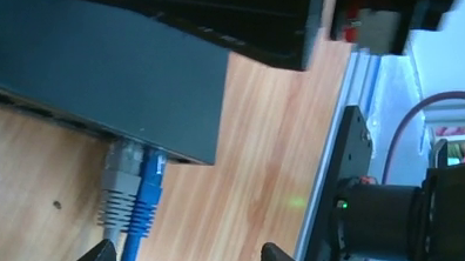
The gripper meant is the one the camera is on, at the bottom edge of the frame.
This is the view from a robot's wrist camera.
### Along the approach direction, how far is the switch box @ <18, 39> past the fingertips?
about 3.4 centimetres

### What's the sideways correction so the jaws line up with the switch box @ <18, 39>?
left by 4.7 centimetres

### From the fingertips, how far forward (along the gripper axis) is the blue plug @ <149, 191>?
about 4.3 centimetres

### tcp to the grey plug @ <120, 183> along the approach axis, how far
about 3.5 centimetres

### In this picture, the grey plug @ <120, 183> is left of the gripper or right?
left

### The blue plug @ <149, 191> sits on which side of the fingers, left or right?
left

